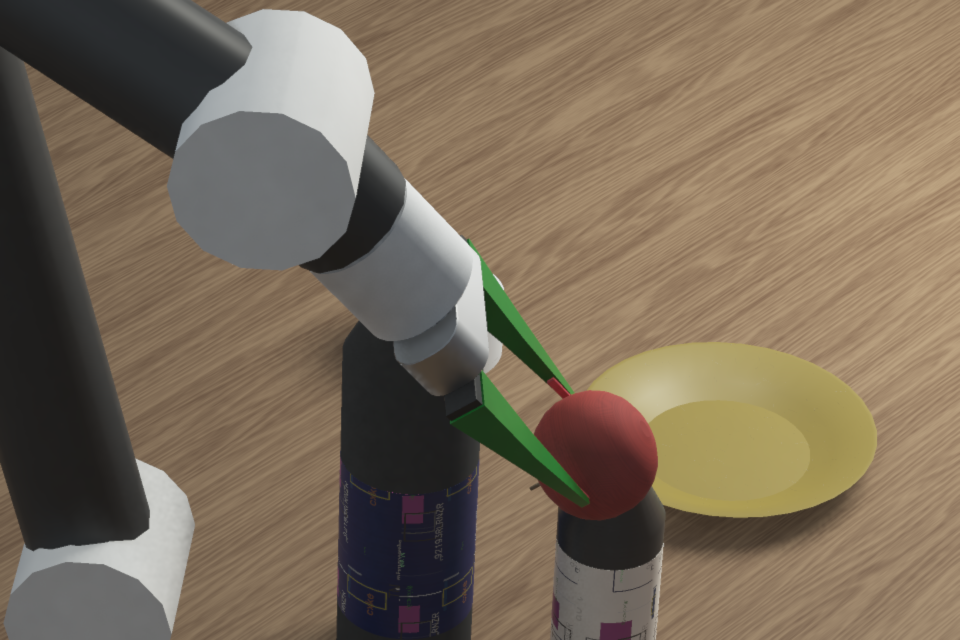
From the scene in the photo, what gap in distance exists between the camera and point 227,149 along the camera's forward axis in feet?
6.659

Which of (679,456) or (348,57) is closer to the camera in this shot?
(348,57)

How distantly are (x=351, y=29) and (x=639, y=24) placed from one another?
239 millimetres

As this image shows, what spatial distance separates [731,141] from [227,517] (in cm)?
63.3

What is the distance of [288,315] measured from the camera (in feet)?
9.425

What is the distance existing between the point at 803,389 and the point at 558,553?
391 millimetres

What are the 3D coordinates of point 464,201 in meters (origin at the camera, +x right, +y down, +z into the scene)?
(-0.012, -0.091, 3.011)

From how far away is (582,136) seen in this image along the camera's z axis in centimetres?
309.7

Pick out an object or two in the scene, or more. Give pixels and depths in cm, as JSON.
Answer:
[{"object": "bottle", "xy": [402, 504], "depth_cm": 244.1}]

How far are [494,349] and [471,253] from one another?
664 mm

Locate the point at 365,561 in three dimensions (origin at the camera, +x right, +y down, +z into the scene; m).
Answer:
(-0.072, 0.152, 2.476)

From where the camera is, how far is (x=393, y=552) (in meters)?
2.463

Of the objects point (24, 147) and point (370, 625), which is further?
point (370, 625)

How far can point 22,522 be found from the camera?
2.293m

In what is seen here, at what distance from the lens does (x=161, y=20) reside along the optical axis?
2.057 m

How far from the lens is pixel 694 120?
3.124 m

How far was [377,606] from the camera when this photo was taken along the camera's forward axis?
2.491m

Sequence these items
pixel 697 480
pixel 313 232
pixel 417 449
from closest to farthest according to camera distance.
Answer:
pixel 313 232 → pixel 417 449 → pixel 697 480
